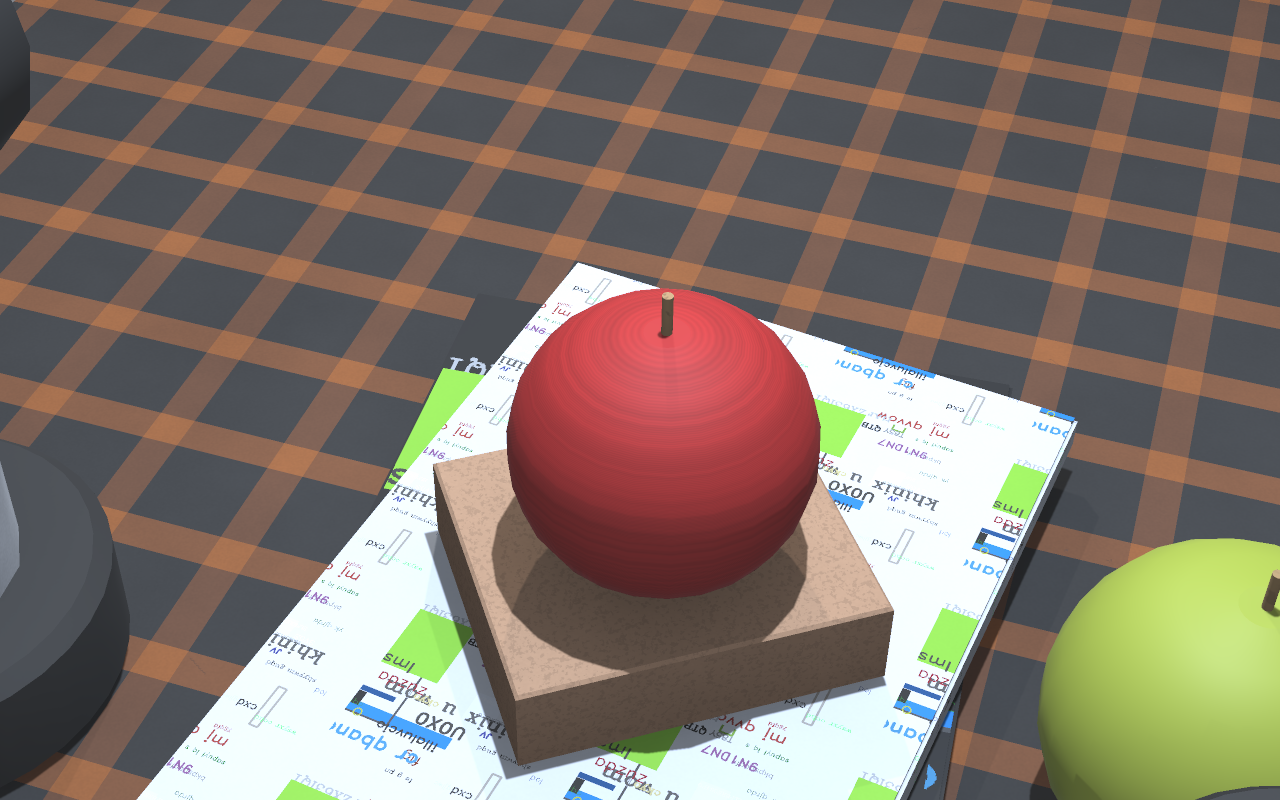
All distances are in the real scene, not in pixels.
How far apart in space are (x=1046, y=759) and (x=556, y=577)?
0.389ft

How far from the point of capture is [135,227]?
2.085 feet

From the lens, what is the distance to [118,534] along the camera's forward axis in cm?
53.5

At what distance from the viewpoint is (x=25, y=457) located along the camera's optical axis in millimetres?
506

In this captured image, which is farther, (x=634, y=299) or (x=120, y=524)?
(x=120, y=524)

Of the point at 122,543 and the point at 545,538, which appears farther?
the point at 122,543

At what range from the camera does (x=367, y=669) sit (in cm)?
47.4

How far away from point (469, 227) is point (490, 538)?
0.19 meters

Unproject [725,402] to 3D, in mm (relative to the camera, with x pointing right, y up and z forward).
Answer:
(18, -1, 420)

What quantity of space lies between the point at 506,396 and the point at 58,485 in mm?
122

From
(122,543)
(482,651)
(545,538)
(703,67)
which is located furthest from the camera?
(703,67)

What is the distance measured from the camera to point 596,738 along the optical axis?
455 mm

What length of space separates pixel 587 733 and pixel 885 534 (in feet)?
0.34

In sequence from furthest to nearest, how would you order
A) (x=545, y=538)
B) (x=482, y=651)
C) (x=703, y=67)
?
1. (x=703, y=67)
2. (x=482, y=651)
3. (x=545, y=538)

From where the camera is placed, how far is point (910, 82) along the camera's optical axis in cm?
70.4

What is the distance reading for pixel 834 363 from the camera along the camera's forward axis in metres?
0.56

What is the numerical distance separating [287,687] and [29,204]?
24.6 cm

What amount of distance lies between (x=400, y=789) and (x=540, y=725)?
3.5cm

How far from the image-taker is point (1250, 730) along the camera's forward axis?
1.324 feet

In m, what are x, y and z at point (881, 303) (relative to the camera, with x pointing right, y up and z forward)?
(0.074, 0.030, 0.612)

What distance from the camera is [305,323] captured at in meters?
0.60

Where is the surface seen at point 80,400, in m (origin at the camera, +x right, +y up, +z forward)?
(-0.162, 0.000, 0.574)
